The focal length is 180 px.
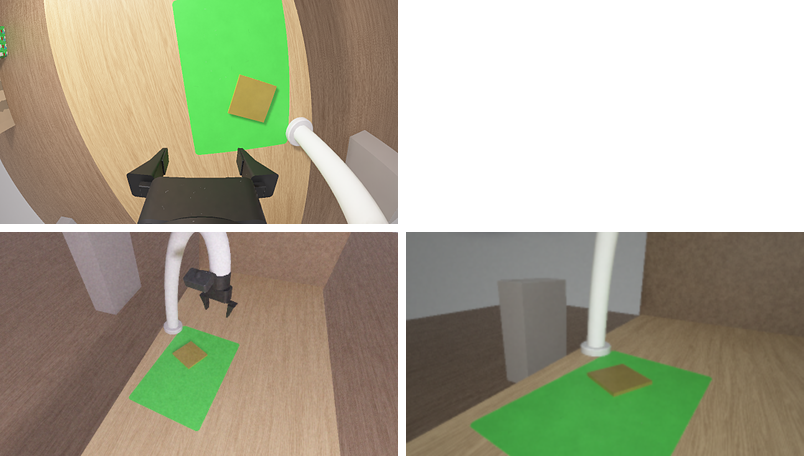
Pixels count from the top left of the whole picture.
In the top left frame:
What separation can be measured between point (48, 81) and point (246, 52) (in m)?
1.851

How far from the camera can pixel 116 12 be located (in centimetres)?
39.2

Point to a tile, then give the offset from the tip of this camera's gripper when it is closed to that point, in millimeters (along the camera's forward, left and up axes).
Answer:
(251, 98), offset (282, -136, 77)

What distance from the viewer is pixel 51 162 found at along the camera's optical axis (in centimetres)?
165.0

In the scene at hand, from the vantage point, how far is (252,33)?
0.401m

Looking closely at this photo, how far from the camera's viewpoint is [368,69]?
1.127m

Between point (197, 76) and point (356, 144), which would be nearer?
point (197, 76)

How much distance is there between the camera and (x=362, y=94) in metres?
1.210

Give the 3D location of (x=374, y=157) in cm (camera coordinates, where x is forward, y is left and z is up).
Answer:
(97.2, -155.3, -39.9)

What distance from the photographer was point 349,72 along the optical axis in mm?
1159

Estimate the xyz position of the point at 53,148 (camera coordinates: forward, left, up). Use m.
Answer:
(1.565, 1.717, -0.430)

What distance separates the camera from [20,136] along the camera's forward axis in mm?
1572

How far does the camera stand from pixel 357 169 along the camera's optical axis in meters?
1.227

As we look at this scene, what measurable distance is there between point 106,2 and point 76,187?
2.278 meters

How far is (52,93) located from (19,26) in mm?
1021

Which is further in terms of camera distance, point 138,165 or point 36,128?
point 36,128

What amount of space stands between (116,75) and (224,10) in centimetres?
33.8

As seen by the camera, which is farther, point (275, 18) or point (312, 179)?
point (312, 179)
